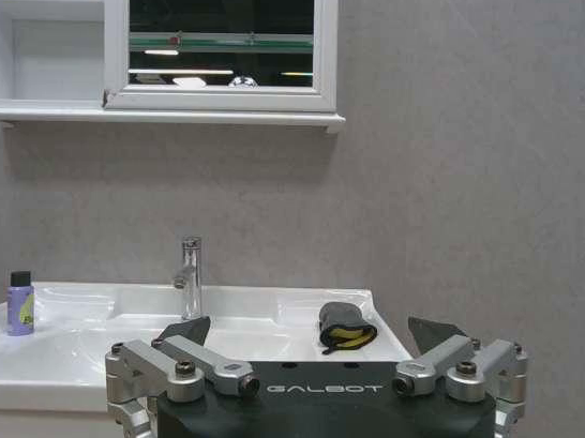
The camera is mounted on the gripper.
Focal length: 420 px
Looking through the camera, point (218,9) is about 87.6 centimetres away.
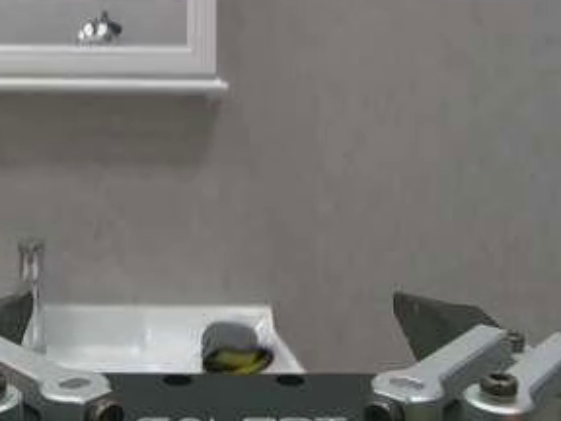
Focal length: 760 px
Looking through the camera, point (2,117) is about 126.5 centimetres away.
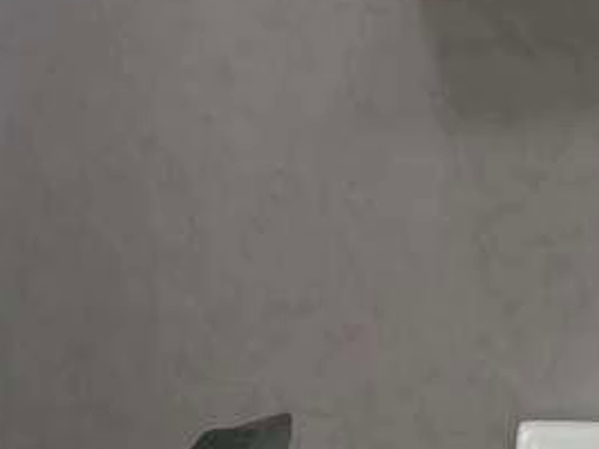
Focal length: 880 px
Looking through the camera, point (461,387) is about 69.6 centimetres away.
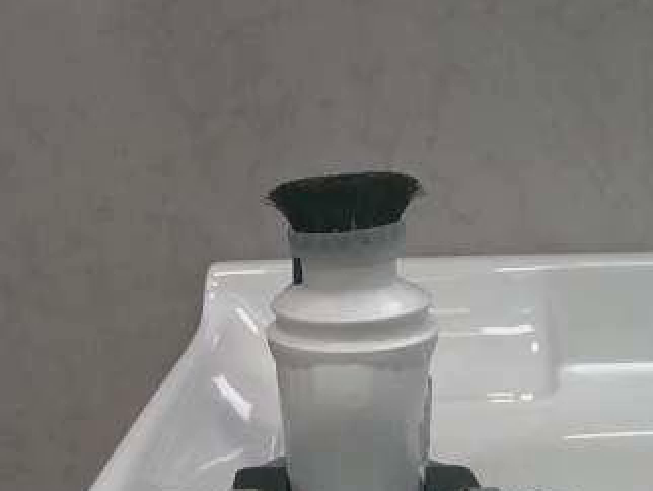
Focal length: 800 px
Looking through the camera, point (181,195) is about 52.4 centimetres away.
